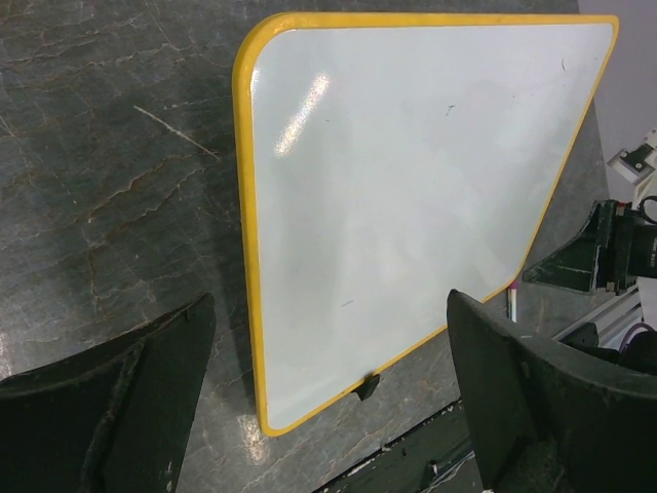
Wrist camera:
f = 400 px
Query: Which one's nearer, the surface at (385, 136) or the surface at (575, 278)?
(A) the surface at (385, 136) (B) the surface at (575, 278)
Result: A
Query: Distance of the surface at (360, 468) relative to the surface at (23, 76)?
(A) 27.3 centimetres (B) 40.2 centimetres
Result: B
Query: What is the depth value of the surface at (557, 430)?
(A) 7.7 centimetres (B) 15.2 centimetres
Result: A
